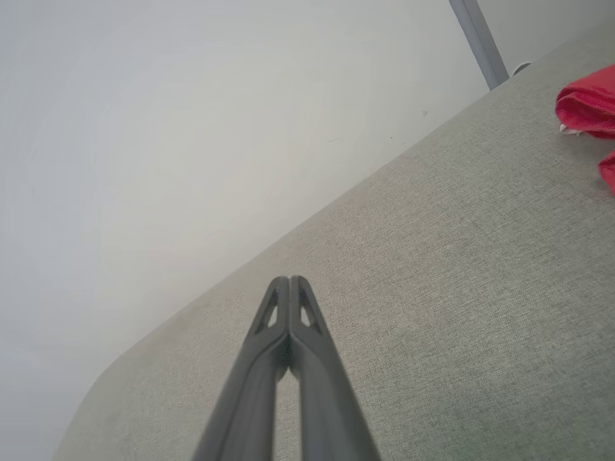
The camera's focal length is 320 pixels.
the spot at pixel [106, 37] distance from lens	480 mm.
the spot at pixel [473, 46] distance from lens	560 mm.
the spot at pixel [452, 397] distance from lens	164 mm.
the spot at pixel [435, 70] distance from lens	549 mm.
the spot at pixel [95, 412] distance from lens	449 mm.
the spot at pixel [428, 111] distance from lens	574 mm.
the spot at pixel [291, 157] depth estimate	580 mm.
the spot at pixel [106, 37] to the spot at pixel [291, 157] straight line	339 mm.
